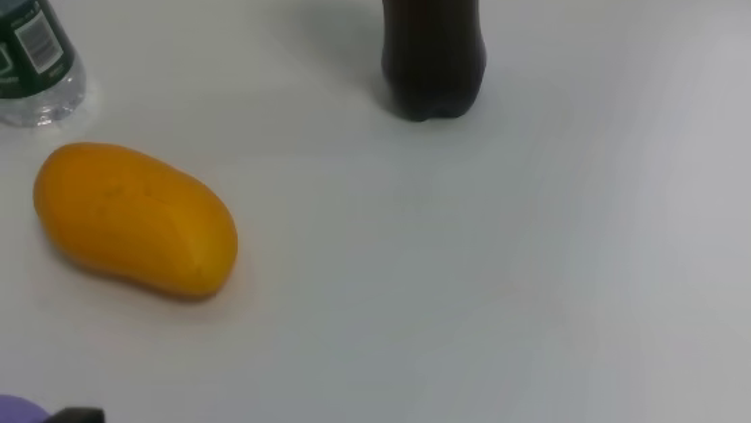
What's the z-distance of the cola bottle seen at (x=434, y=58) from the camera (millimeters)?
That's 466mm.
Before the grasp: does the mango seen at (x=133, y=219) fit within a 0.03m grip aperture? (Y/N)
N.
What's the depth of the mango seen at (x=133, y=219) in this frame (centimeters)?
Somewhere near 40cm.
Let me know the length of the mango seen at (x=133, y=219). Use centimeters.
It measures roughly 11cm.
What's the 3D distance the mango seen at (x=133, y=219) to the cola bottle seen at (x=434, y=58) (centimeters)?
It comes to 19cm.
